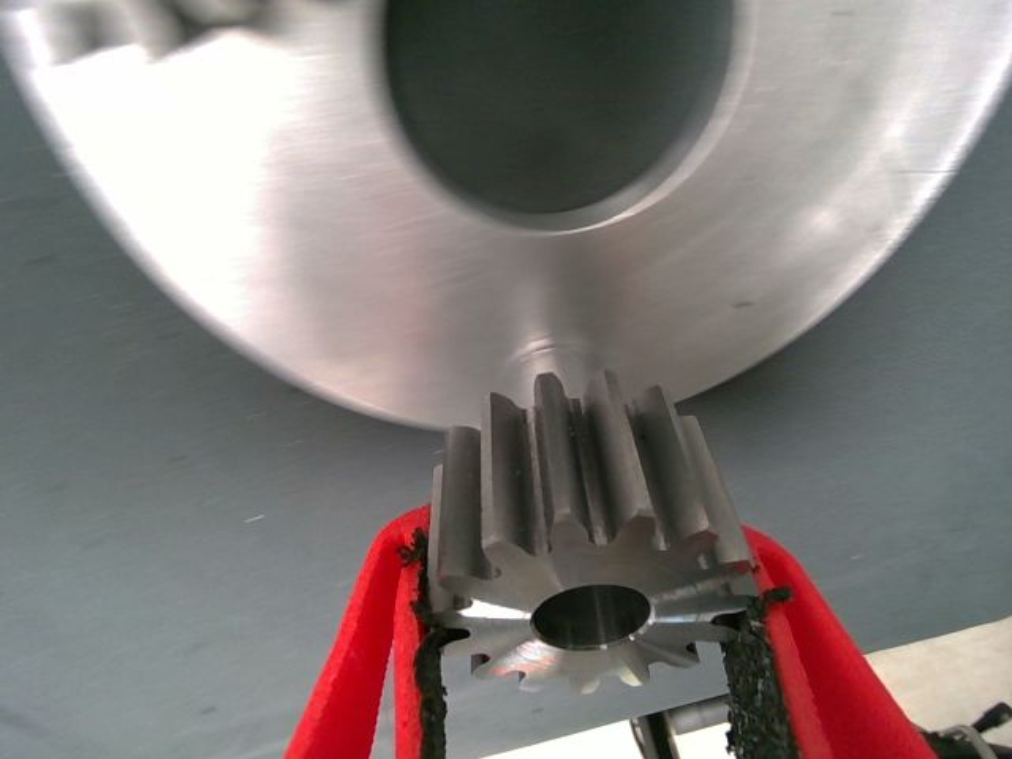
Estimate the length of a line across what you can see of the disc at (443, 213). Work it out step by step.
Actual span ≈ 12.8 cm
Opposite edges: (101, 213), (921, 213)
Apparent span = 921 - 101 = 820 px
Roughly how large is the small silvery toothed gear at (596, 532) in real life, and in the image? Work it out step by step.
Actual span ≈ 3.7 cm
Opposite edges: (432, 532), (742, 532)
Apparent span = 742 - 432 = 310 px
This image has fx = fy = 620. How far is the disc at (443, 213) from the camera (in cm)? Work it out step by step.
Distance from the camera = focal length * actual span / apparent span = 620 * 12.8 / 820 = 9.7 cm
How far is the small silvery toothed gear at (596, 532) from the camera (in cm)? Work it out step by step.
Distance from the camera = focal length * actual span / apparent span = 620 * 3.7 / 310 = 7.4 cm
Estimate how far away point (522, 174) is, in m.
0.096
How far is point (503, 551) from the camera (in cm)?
6.8
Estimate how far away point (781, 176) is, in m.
0.096
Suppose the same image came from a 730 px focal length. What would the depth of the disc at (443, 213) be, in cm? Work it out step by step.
Distance from the camera = focal length * actual span / apparent span = 730 * 12.8 / 820 = 11.4 cm
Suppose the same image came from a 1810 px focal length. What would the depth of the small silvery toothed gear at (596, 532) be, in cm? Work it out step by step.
Distance from the camera = focal length * actual span / apparent span = 1810 * 3.7 / 310 = 21.6 cm
